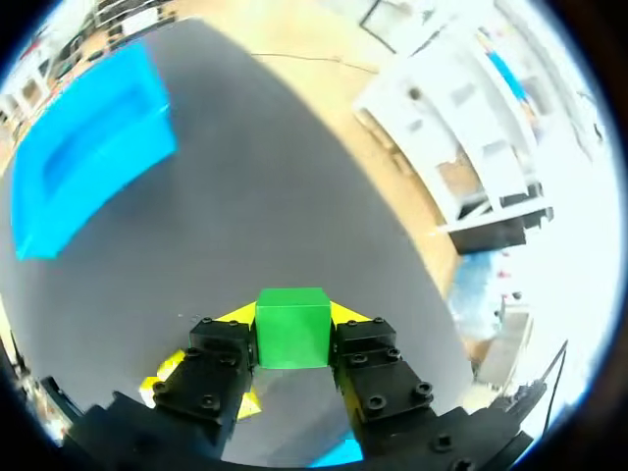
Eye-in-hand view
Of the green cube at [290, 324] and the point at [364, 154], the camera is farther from the point at [364, 154].
